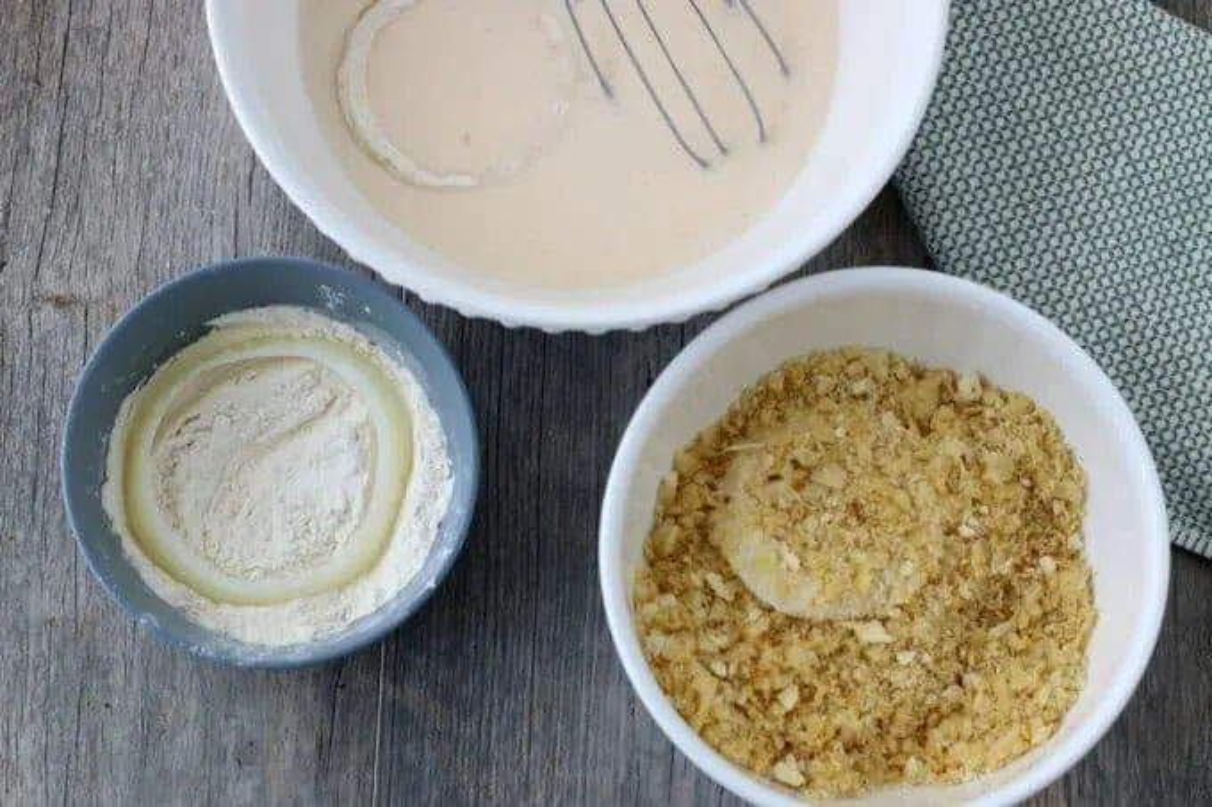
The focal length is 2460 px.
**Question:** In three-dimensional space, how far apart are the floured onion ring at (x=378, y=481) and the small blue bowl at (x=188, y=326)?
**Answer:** 3.1 inches.

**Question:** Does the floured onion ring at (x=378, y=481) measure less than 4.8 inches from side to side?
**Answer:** Yes.

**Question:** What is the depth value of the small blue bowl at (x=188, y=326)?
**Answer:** 30.4 inches.

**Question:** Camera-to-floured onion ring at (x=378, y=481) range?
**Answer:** 30.1 inches.

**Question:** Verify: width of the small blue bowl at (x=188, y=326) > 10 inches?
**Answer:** No.

